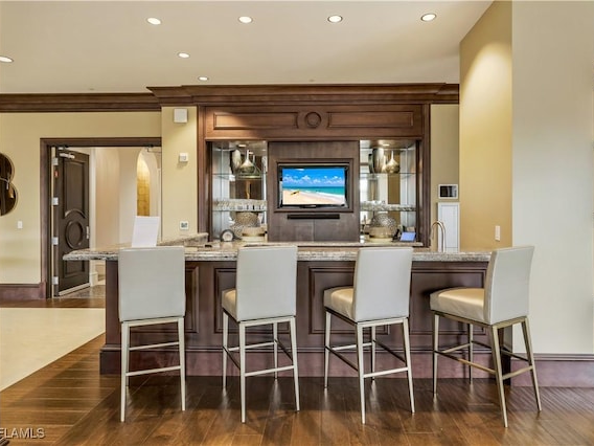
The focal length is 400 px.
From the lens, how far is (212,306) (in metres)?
3.07

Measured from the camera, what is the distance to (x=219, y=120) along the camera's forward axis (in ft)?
17.5

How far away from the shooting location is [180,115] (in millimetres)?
5327

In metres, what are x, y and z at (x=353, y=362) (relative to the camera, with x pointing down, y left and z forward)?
(1.04, -0.43, 3.01)

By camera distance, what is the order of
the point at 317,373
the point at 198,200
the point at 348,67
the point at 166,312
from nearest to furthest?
the point at 166,312, the point at 317,373, the point at 348,67, the point at 198,200

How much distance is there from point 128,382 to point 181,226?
263 cm

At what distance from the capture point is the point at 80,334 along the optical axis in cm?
421

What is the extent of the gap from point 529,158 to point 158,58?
3.64m

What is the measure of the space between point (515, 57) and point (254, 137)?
10.6 feet

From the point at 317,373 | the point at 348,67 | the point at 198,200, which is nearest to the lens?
the point at 317,373

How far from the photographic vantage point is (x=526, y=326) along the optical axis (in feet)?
8.33

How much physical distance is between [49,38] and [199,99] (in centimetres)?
181

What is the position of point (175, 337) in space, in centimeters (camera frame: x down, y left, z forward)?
(88, 93, 313)

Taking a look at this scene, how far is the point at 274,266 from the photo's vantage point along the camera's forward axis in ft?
8.28

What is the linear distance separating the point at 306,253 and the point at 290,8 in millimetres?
1966

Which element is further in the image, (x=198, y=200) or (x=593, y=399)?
(x=198, y=200)

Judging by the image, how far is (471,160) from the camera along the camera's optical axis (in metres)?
3.51

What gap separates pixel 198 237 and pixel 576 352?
357 cm

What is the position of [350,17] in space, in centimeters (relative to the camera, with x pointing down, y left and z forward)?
(-170, -45, 334)

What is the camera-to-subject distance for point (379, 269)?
8.07ft

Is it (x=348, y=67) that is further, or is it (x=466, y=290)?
(x=348, y=67)

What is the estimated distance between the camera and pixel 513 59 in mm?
2849

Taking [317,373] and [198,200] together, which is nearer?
[317,373]
